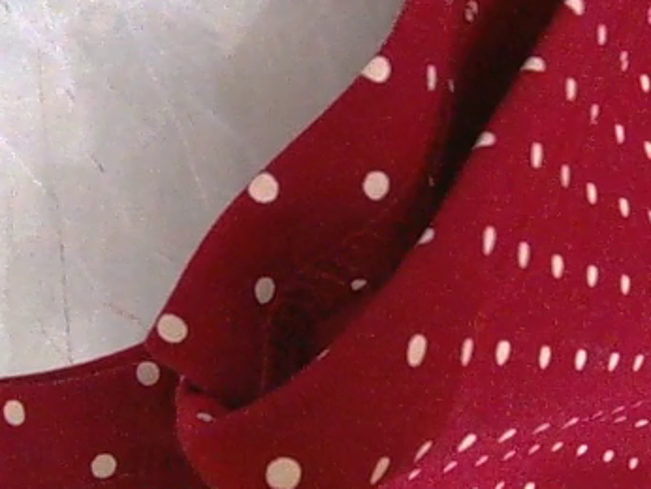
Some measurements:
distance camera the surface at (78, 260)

Approximately 16.6 centimetres

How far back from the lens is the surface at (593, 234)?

Approximately 16.0 centimetres

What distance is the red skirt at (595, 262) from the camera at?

Approximately 16.0 centimetres

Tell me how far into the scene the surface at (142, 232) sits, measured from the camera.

Approximately 16.9 centimetres

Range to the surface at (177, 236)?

Approximately 17.1 centimetres

